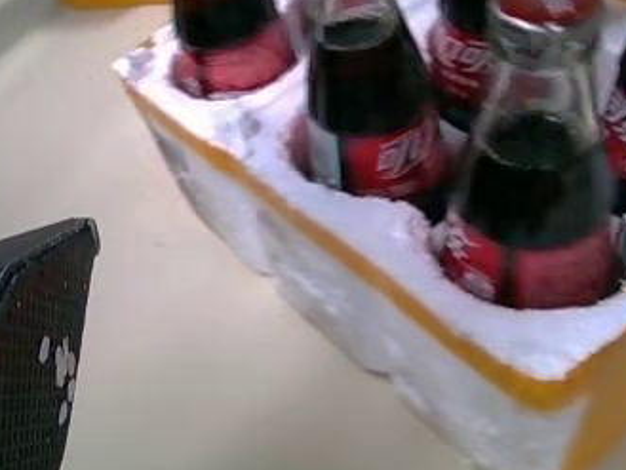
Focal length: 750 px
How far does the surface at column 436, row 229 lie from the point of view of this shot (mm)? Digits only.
263

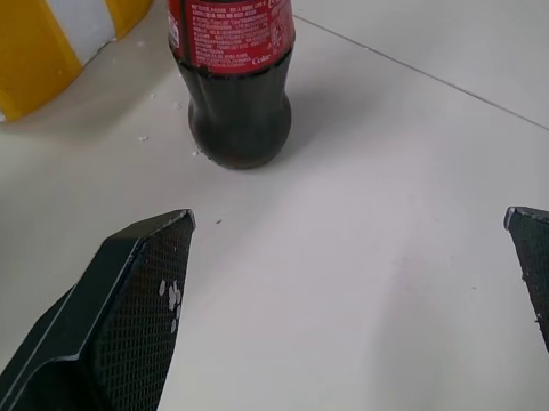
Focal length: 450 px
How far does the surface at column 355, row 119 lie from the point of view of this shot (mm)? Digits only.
285

